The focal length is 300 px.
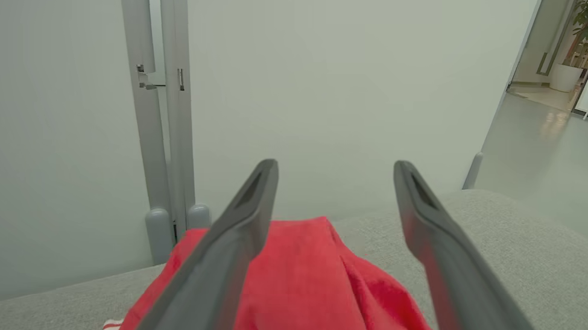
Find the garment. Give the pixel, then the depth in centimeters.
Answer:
[308, 303], 15.1 centimeters

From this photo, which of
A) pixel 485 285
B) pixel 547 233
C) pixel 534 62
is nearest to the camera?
pixel 485 285

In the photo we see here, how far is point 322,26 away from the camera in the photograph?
0.527 m

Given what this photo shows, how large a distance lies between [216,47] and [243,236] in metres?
0.464

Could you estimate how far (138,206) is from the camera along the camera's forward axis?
21.95 inches

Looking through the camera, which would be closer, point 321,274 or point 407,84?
point 321,274

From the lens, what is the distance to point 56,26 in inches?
15.67

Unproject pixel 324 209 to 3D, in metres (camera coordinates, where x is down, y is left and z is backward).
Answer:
(0.111, -0.079, -0.742)

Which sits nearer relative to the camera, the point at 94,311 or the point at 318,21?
the point at 94,311

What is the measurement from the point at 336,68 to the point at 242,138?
23.2cm

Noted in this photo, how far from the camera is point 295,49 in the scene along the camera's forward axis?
528 mm

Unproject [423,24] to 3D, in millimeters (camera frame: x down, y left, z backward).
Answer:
(-311, -286, -612)

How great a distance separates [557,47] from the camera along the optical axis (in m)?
3.439

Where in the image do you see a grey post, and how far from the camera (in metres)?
(151, 132), 0.507 metres

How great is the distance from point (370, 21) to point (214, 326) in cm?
61.2

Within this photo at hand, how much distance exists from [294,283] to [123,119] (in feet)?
1.431

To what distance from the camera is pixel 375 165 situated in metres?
0.749

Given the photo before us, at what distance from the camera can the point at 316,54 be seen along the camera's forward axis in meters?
0.548

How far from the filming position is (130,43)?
1.438 feet
